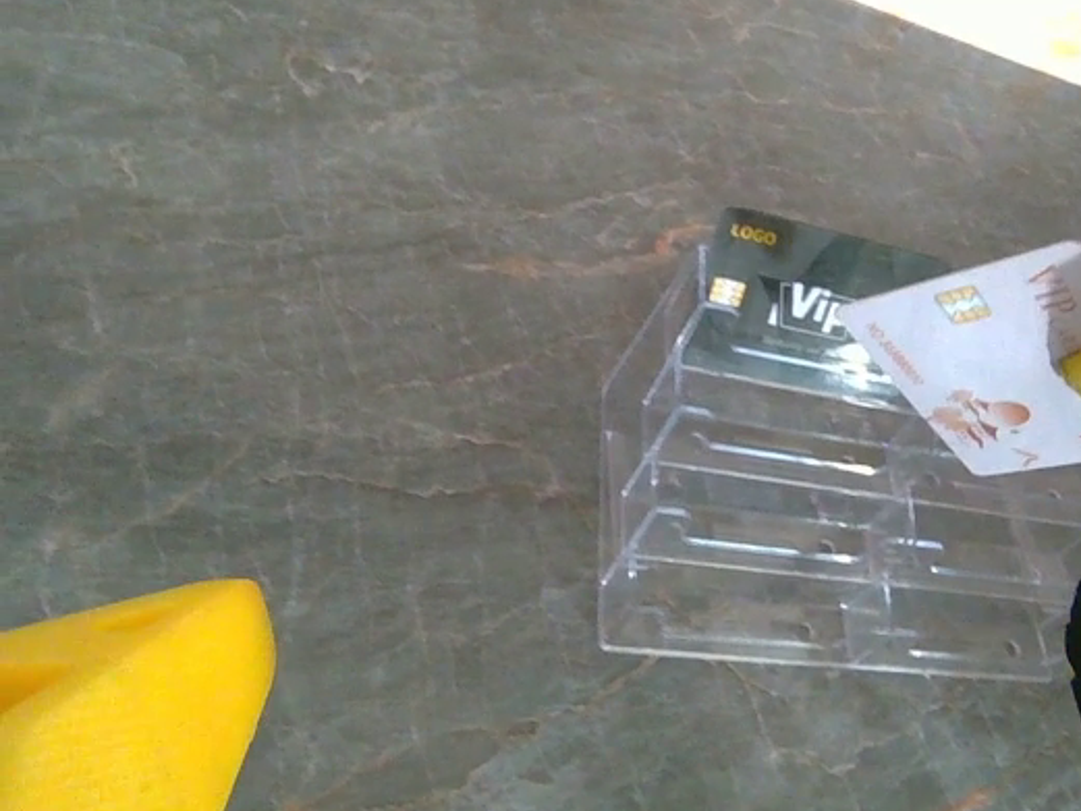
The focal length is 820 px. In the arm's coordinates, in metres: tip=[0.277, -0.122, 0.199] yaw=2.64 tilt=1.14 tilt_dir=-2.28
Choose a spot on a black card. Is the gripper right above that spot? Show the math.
Black card: at (799, 281)
Where the gripper would land: (404, 801)
Gap right in the image ≈ 0.087 m
Gap up in the image ≈ 0.145 m
Image right, in the arm's axes = (cos(yaw), sin(yaw)) = (cos(2.64), sin(2.64)) = (-0.877, 0.481)
Image up, in the arm's axes = (-sin(yaw), cos(yaw)) = (-0.481, -0.877)
Move = gap right * image right + gap up * image up = 0.087 * (-0.877, 0.481) + 0.145 * (-0.481, -0.877) = (-0.146, -0.085) m
Target = tip + move = (0.277, -0.122) + (-0.146, -0.085) = (0.131, -0.207) m
Distance to move = sqrt((-0.146)^2 + (-0.085)^2) = 0.169 m
Lined up (within 0.02 m)? 0.169 >= 0.02, so no
